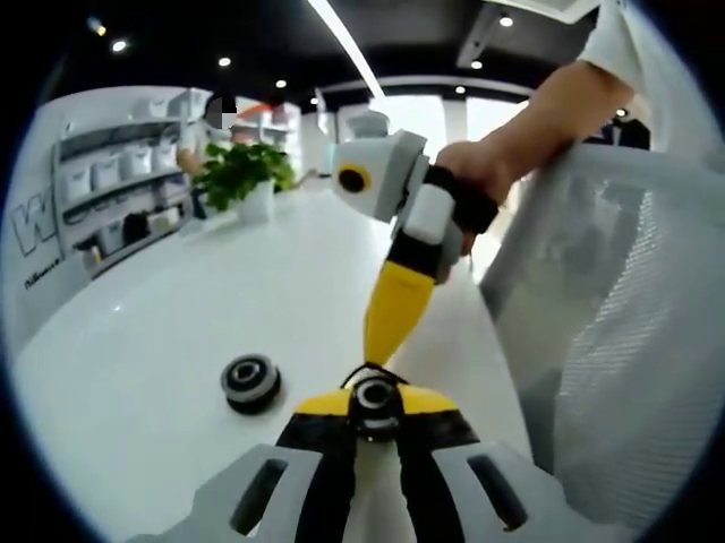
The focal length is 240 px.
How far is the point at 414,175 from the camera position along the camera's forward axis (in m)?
0.159

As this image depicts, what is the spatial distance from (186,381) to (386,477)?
17.1cm

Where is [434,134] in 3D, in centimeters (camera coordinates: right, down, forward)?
(132.3, -299.6, 424.4)

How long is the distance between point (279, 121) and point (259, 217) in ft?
12.111

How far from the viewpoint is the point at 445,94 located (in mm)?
3805

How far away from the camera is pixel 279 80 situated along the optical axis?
2.804 meters

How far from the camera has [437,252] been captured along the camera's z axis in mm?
122

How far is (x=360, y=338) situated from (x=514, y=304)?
0.161 m

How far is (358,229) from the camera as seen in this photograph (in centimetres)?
50.7

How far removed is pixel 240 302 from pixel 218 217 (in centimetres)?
103.9

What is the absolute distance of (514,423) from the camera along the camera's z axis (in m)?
0.107

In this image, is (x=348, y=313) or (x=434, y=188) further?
(x=348, y=313)

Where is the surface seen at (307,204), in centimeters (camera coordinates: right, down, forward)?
(-26.3, -31.0, 95.3)

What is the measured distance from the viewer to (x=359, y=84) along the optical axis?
138.87 inches

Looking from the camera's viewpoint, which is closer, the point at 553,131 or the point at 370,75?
the point at 553,131

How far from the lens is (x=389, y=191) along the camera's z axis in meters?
0.178

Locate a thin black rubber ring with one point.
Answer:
(359, 369)
